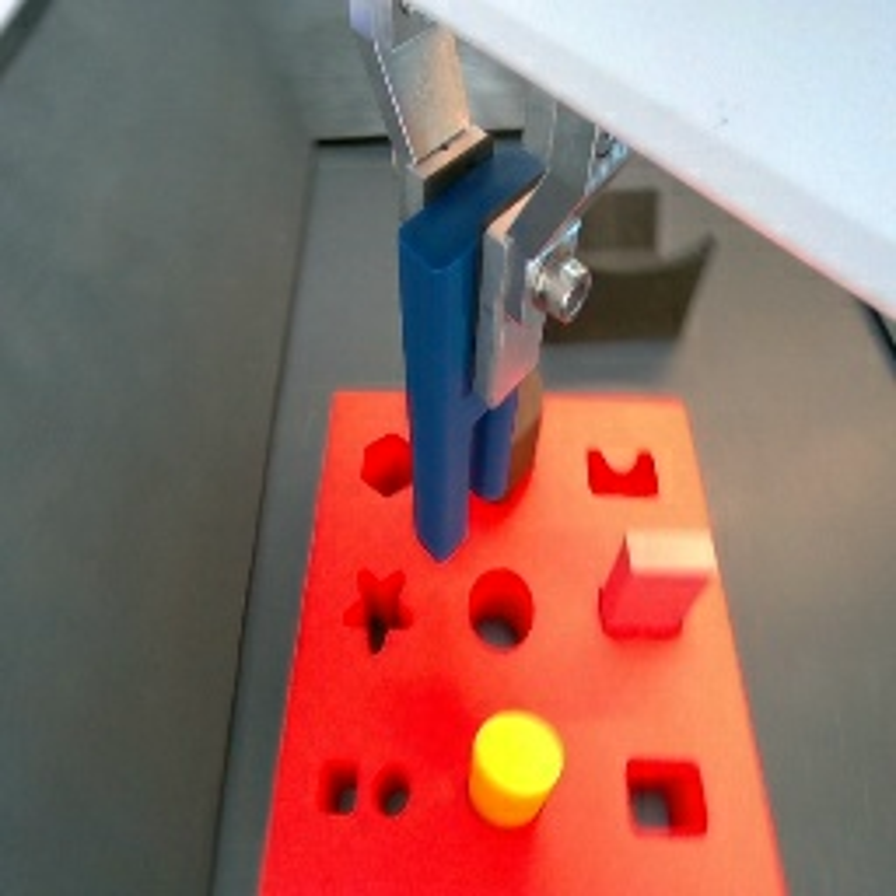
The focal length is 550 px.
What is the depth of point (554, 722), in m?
0.27
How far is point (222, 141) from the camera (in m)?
0.46
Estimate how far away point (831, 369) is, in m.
0.43
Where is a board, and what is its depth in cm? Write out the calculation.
Position in the image: (572, 705)
Edge pixels: (299, 642), (733, 642)
Apparent span = 733 - 299 = 434 px
Real span ≈ 22.9 cm
Distance from the camera = focal length * real span / apparent span = 550 * 22.9 / 434 = 29.0 cm
